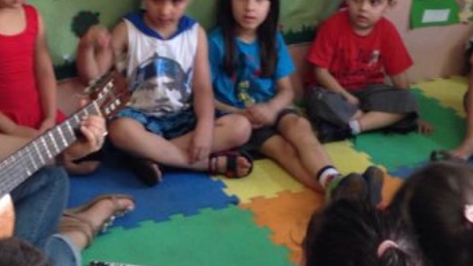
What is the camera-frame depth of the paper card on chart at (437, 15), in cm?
340.0
